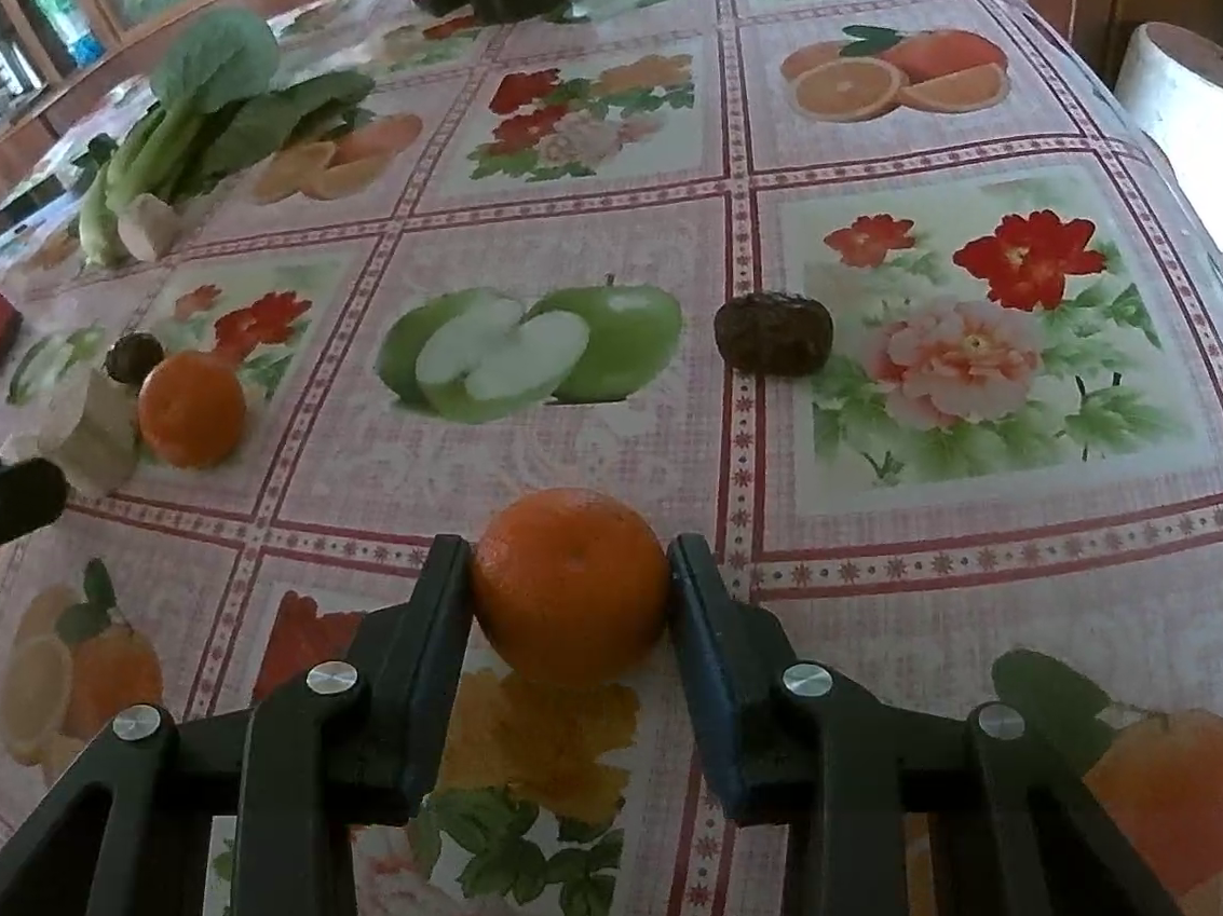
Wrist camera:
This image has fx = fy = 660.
Q: Is the tangerine small enough across to fit a 1 centimeter opening? (yes/no)
A: No
Q: What's the camera depth reading for the tangerine in cm? Just the number.
A: 10
